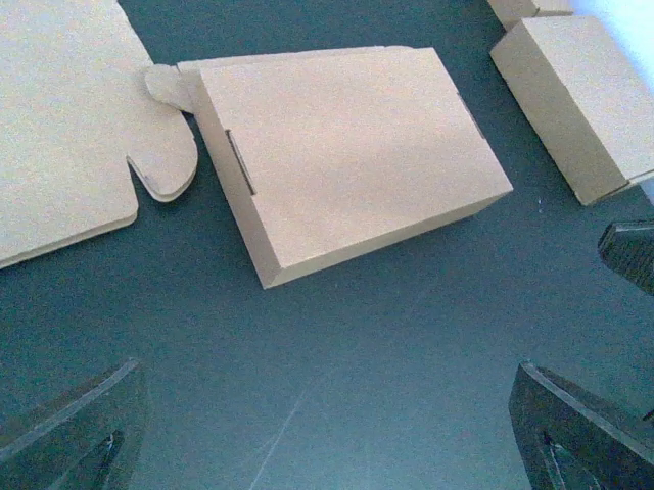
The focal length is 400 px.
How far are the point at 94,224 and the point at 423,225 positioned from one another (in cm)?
27.7

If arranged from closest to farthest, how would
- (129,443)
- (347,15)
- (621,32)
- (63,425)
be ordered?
1. (63,425)
2. (129,443)
3. (347,15)
4. (621,32)

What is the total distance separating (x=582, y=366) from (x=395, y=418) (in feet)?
0.774

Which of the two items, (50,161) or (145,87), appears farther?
(145,87)

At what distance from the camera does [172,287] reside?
0.317 m

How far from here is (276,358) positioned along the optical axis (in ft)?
1.064

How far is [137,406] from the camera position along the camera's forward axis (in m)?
0.090

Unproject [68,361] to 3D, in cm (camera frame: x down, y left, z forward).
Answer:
(7.9, 18.1, 27.6)

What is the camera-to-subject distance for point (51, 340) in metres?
0.277

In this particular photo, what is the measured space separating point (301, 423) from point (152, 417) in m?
0.110

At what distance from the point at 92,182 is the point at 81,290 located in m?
0.089

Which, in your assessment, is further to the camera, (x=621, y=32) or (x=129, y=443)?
(x=621, y=32)

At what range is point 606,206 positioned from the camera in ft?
1.786

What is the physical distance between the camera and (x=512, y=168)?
1.660ft

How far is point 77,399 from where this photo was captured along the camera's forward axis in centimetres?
7.2

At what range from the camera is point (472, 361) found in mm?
385

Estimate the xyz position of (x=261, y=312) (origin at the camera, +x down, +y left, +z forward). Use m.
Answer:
(0.054, 0.056, 0.334)
